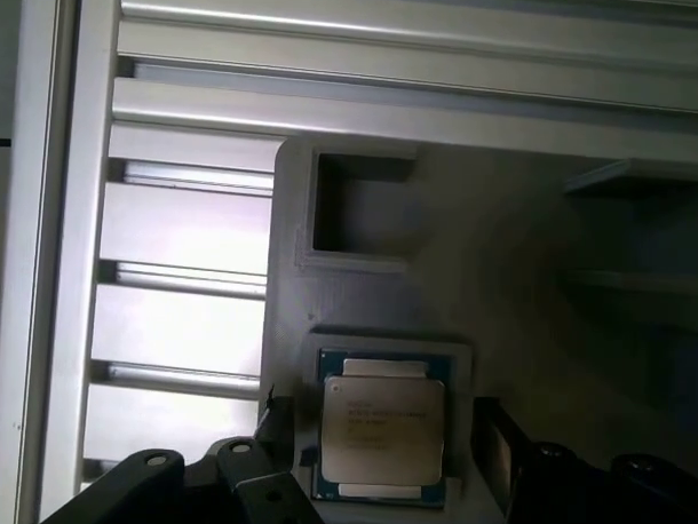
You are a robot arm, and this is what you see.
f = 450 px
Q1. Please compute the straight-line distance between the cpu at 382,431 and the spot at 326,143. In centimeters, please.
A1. Looks like 9.7 cm.

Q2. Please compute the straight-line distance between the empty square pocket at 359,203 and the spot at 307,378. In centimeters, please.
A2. Looks like 6.6 cm.

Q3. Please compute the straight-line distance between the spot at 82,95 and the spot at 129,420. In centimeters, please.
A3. Looks like 12.7 cm.

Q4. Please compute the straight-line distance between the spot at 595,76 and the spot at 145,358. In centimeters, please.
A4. Looks like 20.5 cm.

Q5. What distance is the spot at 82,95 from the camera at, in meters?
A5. It's roughly 0.173 m from the lens.

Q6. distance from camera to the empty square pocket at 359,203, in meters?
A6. I'd say 0.167 m.

